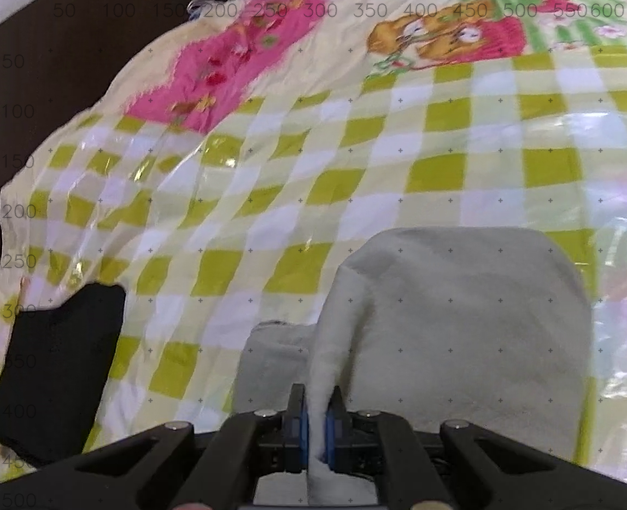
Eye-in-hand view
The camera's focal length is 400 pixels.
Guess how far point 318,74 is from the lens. 72.0cm
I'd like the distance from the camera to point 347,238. 36.3cm
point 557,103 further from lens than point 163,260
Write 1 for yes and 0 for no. 0
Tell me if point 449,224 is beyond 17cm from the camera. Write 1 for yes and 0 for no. 1
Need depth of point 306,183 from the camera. 46.1cm
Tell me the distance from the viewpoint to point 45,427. 36.0cm
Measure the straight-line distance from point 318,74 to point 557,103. 47.0cm
